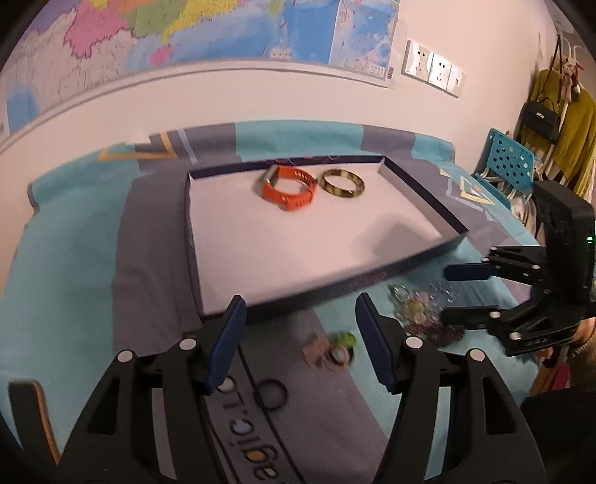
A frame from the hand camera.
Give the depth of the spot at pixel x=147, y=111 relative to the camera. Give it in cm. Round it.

26

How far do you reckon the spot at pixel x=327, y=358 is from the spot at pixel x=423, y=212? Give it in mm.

244

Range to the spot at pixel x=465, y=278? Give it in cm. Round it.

19

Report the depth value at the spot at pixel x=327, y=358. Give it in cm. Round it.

14

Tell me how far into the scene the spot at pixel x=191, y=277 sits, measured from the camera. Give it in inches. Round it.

6

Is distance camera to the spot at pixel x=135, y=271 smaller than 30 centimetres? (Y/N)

Y

